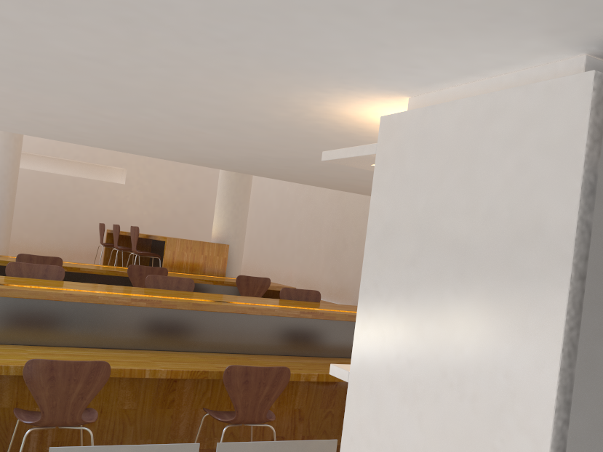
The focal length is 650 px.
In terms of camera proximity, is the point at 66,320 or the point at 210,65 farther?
the point at 66,320

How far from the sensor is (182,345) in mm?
3995

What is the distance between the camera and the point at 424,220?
82 cm

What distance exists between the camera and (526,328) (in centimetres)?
66

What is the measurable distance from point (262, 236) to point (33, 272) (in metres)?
6.62

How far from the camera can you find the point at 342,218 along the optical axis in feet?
28.7

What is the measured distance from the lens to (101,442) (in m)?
3.72

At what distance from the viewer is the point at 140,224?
10675mm

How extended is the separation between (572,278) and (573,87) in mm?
188

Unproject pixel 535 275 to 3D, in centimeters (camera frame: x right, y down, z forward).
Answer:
(23, 5, 66)

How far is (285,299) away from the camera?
528cm

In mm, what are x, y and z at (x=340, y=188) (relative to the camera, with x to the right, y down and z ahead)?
(133, -129, 2244)

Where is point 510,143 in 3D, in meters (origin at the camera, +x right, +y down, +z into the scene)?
(0.23, -0.09, 0.71)

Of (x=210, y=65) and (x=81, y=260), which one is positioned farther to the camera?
(x=81, y=260)

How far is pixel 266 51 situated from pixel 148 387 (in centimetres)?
341

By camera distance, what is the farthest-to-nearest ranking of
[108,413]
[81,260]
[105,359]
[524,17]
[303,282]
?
[81,260] > [303,282] > [108,413] > [105,359] > [524,17]

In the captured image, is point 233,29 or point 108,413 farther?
point 108,413

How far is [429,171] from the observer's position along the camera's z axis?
2.70 feet

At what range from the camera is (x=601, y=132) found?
64cm

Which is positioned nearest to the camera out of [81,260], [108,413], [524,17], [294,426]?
[524,17]

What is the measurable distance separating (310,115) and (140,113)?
1.21 feet

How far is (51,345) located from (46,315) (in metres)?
0.18

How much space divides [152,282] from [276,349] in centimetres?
113
